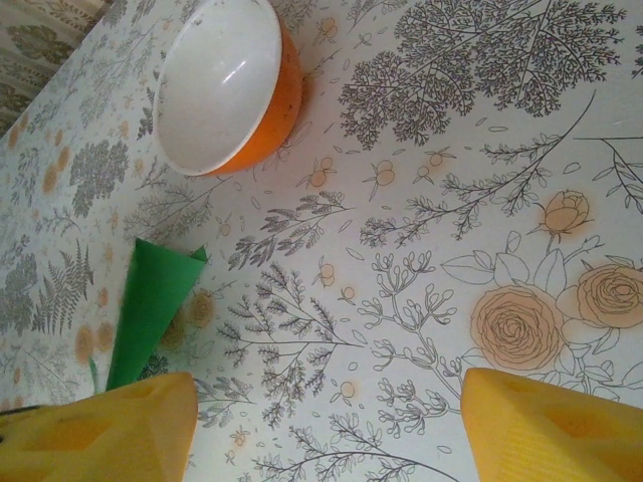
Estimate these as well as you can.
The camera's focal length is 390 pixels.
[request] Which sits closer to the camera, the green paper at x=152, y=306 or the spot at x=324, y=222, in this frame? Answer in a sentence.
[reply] In the comparison between the green paper at x=152, y=306 and the spot at x=324, y=222, the closer to the camera is the spot at x=324, y=222.
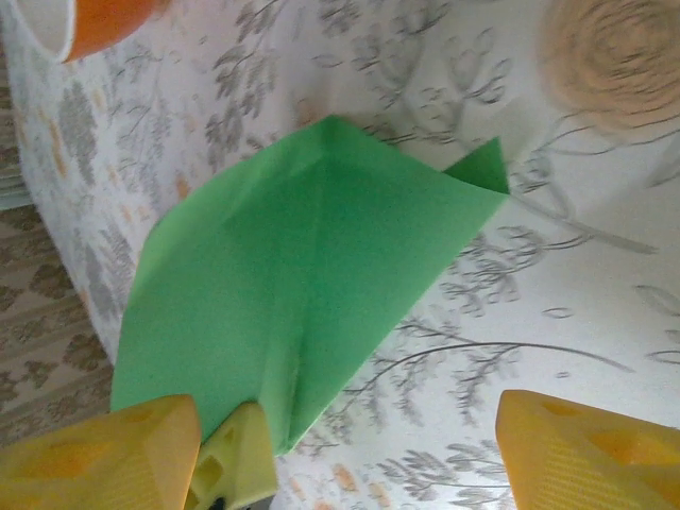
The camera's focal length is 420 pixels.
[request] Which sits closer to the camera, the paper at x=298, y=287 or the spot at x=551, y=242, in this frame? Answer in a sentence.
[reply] In the comparison between the paper at x=298, y=287 and the spot at x=551, y=242, the closer to the camera is the spot at x=551, y=242.
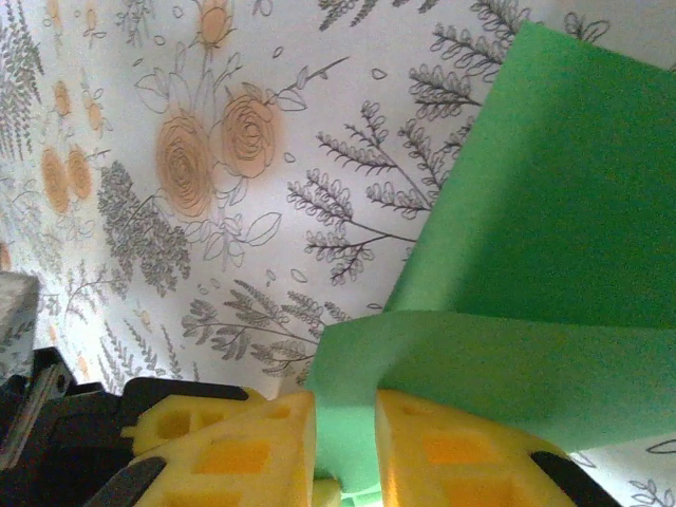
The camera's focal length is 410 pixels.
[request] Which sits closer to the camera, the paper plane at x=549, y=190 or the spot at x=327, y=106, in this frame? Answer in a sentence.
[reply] In the comparison between the paper plane at x=549, y=190 and the spot at x=327, y=106, the closer to the camera is the paper plane at x=549, y=190.
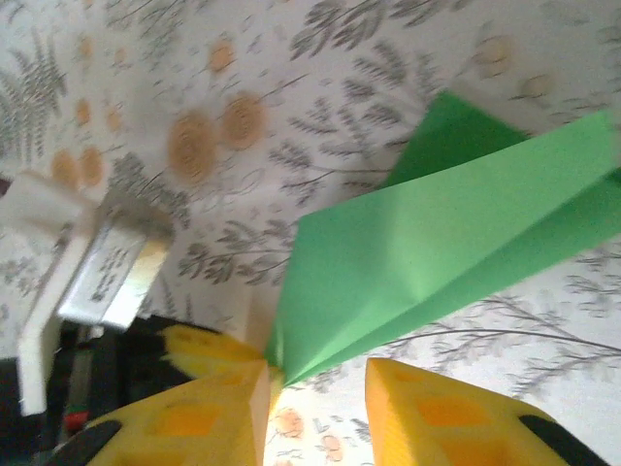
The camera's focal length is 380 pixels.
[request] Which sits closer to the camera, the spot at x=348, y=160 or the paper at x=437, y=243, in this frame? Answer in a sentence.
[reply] In the comparison between the spot at x=348, y=160 and the paper at x=437, y=243, the closer to the camera is the paper at x=437, y=243.
